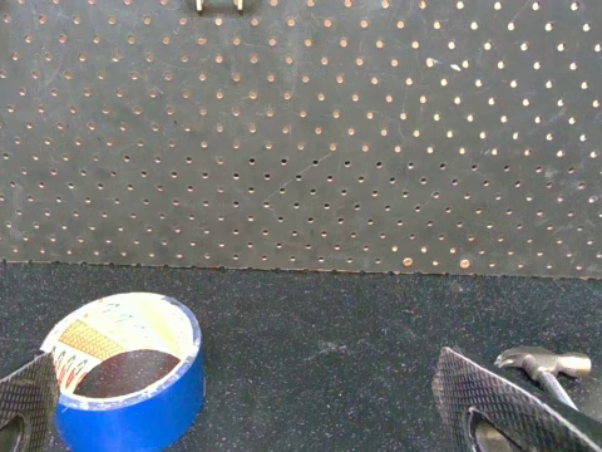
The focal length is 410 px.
1. Would pushing the hammer at (x=546, y=362) to the right, as seen from the camera, move it toward the tape roll at (x=129, y=378)?
no
2. Would a right-to-left scan of this photo reach the tape roll at (x=129, y=378) before the hammer at (x=546, y=362)?
no
